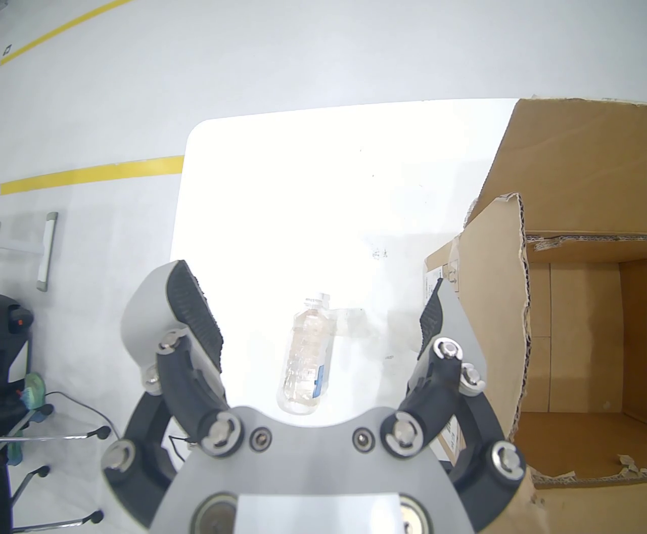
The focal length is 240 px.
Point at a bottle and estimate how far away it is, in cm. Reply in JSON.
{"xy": [304, 369], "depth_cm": 40.7}
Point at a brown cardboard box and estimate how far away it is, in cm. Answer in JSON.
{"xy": [553, 234], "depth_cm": 21.7}
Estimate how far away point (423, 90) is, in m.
1.031
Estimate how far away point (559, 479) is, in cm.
19.2
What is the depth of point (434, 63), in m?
1.034
